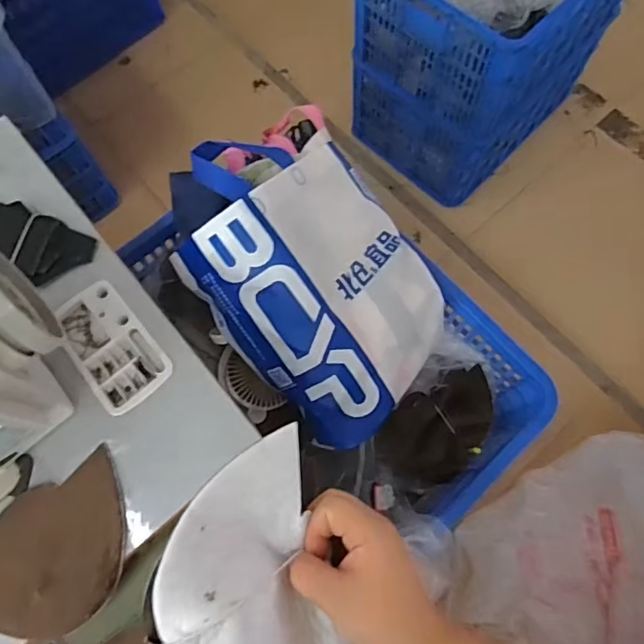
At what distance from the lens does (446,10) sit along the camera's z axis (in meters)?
0.965

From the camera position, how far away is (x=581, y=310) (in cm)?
161.2

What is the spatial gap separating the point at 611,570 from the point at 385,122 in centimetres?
114.1

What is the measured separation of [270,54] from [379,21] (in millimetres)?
1092

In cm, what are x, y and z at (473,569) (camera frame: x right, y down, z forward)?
(30.9, 50.2, 114.3)

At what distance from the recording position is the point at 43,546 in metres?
0.536

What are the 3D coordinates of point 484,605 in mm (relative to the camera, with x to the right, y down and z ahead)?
(330, 570, 1138)

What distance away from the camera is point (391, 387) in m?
0.720

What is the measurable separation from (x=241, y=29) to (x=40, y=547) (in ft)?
6.557

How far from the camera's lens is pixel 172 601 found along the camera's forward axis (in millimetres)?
338

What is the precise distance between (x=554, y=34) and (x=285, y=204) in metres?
0.753

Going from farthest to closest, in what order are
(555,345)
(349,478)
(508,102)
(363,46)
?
1. (555,345)
2. (363,46)
3. (508,102)
4. (349,478)

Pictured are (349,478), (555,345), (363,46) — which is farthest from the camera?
(555,345)

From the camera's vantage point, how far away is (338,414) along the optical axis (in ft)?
2.285

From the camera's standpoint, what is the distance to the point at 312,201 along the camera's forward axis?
0.700 m

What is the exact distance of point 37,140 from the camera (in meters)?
1.135

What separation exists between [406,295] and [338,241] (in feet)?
0.372

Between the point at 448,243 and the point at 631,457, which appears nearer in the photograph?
the point at 631,457

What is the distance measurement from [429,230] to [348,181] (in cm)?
75.3

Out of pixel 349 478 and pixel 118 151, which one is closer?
pixel 349 478

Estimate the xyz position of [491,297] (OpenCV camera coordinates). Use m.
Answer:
(0.442, -0.067, 1.411)

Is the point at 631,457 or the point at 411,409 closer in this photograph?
the point at 411,409

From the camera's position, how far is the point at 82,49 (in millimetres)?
1687
